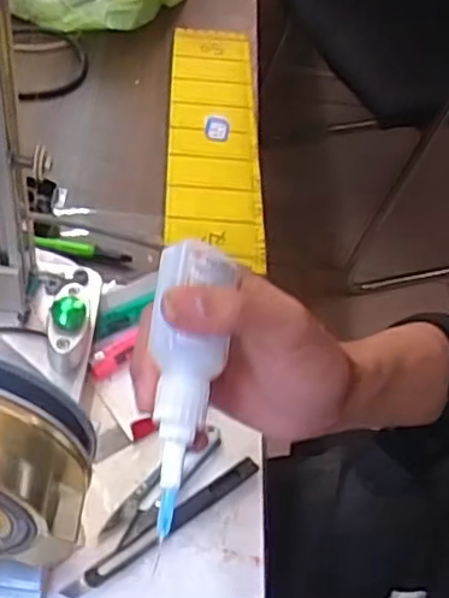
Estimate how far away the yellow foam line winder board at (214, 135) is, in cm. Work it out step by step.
Edges: (237, 32), (237, 260)
Real span ≈ 21.3 cm
Span in the image = 260 − 32 = 228 px
Focal length ≈ 690 px
Depth = focal length × real span ÷ span in the image = 690 × 21.3 ÷ 228 = 64.5 cm
